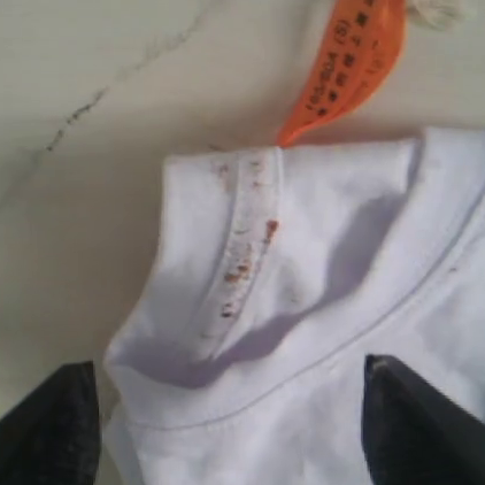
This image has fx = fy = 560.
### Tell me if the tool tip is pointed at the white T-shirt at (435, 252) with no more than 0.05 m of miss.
no

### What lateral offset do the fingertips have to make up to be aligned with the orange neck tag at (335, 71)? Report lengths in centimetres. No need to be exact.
3 cm right, roughly.

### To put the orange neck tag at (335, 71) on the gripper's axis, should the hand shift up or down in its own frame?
It's up in the gripper's frame.

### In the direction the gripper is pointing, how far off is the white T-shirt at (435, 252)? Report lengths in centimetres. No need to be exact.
The white T-shirt at (435, 252): 5 cm.

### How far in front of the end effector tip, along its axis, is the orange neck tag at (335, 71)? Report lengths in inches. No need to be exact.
About 2 in.

